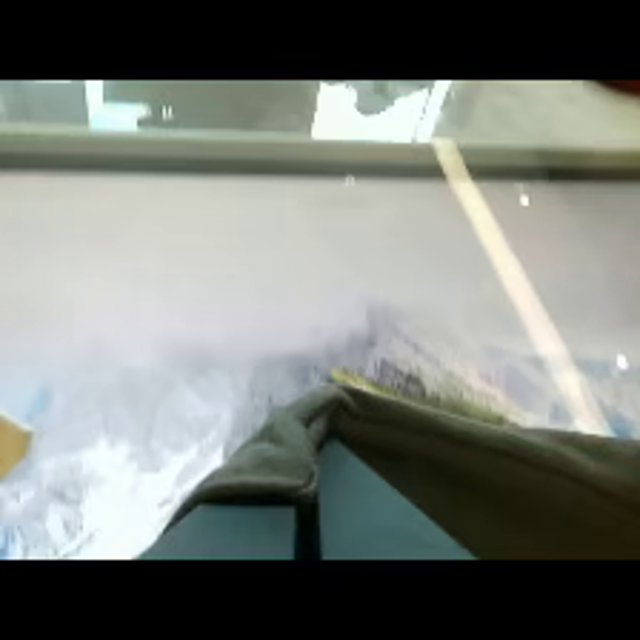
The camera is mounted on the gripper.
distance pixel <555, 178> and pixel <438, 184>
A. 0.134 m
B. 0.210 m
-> B.
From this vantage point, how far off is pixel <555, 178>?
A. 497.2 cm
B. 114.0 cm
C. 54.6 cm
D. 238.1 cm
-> B.
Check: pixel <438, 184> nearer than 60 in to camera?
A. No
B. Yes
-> B.
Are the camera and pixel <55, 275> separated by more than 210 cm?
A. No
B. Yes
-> A.
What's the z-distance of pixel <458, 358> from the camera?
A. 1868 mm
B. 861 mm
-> B.
